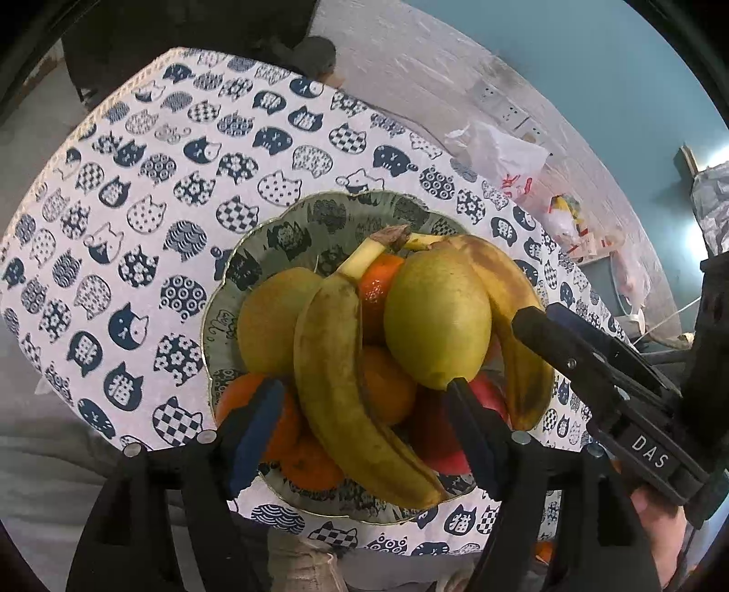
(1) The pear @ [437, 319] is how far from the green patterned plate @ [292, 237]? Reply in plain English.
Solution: The vector from the green patterned plate @ [292, 237] to the pear @ [437, 319] has a length of 0.155 m.
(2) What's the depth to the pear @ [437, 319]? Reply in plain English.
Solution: The pear @ [437, 319] sits 0.133 m from the camera.
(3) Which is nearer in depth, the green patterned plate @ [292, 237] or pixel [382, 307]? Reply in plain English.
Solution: In the comparison between the green patterned plate @ [292, 237] and pixel [382, 307], the closer to the camera is pixel [382, 307].
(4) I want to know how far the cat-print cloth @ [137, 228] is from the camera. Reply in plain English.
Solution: The range from the camera to the cat-print cloth @ [137, 228] is 0.182 m.
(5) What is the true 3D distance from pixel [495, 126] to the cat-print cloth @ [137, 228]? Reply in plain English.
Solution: The real-world distance between pixel [495, 126] and the cat-print cloth @ [137, 228] is approximately 0.855 m.
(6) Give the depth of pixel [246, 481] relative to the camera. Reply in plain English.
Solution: In this image, the depth of pixel [246, 481] is roughly 0.070 m.
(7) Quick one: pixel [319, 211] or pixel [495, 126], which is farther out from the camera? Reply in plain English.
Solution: Ranking pixel [495, 126] and pixel [319, 211] by depth, the farther comes out as pixel [495, 126].
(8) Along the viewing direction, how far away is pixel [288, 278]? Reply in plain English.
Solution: Relative to the camera, pixel [288, 278] sits at a depth of 0.169 m.
